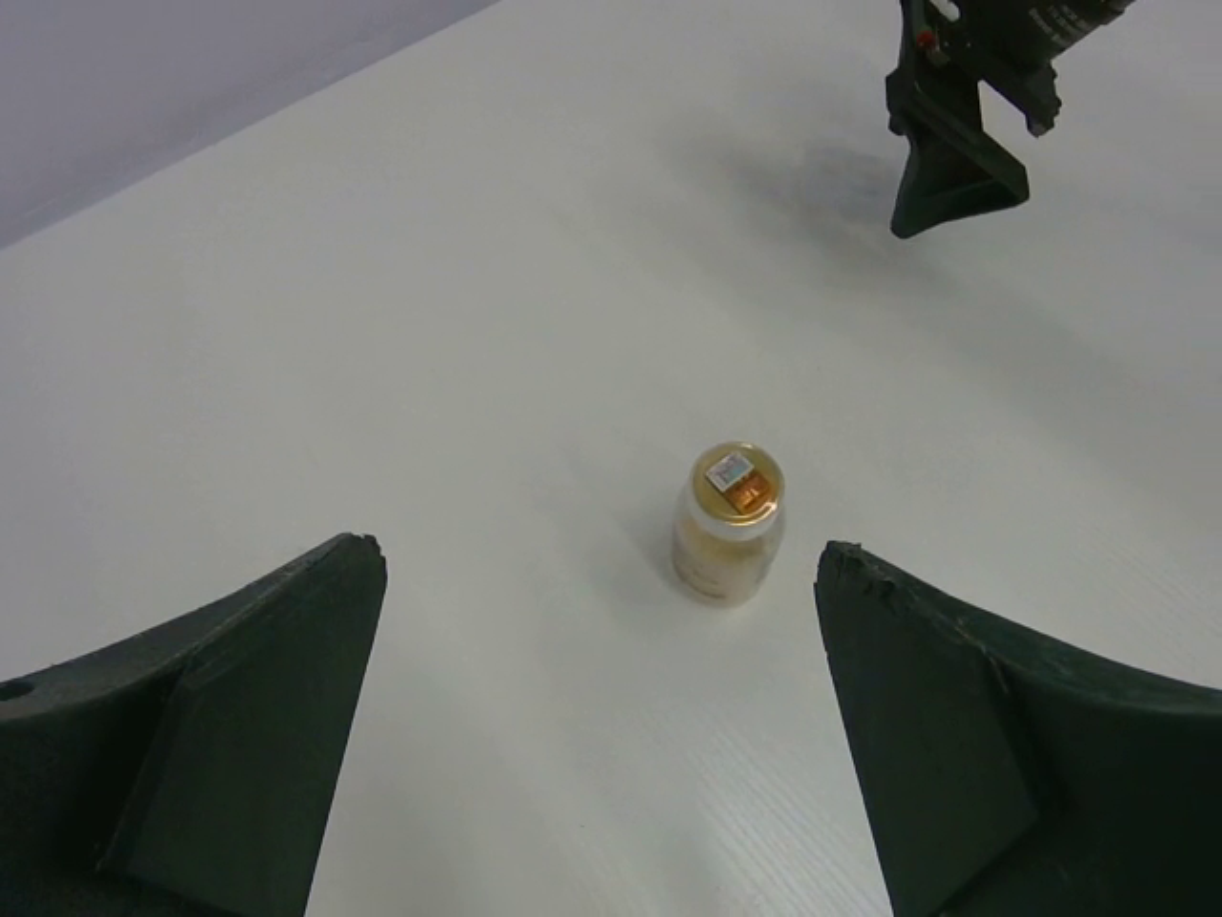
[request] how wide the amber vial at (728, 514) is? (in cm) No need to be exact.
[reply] 5 cm wide.
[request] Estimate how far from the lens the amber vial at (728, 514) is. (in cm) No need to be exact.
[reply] It's about 30 cm away.
